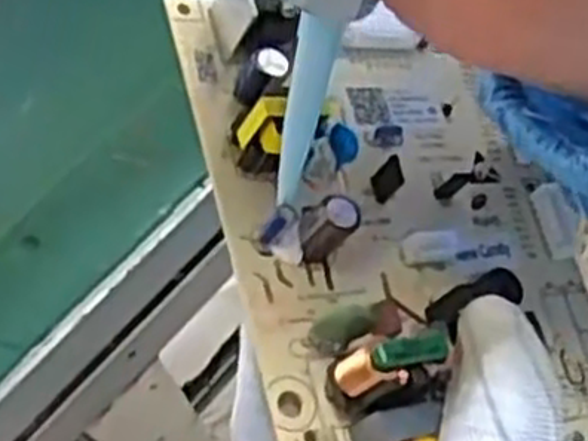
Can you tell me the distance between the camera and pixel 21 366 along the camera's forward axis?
35.6cm

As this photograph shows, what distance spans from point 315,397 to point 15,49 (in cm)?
27.3

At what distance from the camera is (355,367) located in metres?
0.216

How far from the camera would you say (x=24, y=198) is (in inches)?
15.58

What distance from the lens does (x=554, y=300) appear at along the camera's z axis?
0.267 metres

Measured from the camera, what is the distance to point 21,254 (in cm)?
37.9

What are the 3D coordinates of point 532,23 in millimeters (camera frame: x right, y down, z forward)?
(42, -35, 179)

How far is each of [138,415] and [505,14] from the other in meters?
0.319

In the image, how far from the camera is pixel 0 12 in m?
0.458

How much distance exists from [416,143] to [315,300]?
5.9 cm

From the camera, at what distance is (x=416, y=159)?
270 millimetres

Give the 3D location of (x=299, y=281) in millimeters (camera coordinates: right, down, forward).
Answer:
(1, 14, 238)

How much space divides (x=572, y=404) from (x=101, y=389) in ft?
0.684

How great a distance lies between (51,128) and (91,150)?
0.025 metres

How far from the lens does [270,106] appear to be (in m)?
0.228

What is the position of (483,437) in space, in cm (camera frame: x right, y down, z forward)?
(3.9, 4.4, 20.5)

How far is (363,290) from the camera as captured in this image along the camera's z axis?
0.798 ft
